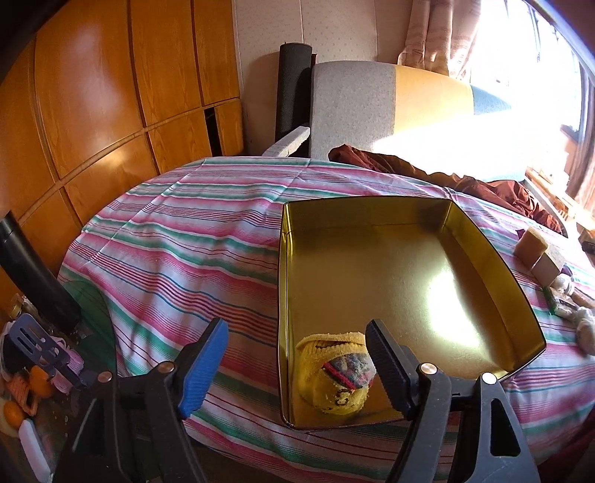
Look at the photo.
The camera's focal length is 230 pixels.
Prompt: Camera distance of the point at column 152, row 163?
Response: 27.1 inches

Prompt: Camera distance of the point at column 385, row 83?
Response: 27.7 inches

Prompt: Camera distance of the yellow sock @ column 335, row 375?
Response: 5.4 inches

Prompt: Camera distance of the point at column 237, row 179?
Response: 19.8 inches

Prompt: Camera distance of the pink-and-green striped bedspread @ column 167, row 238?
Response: 13.6 inches

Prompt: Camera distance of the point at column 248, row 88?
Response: 42.0 inches

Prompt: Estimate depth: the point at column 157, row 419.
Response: 1.8 inches

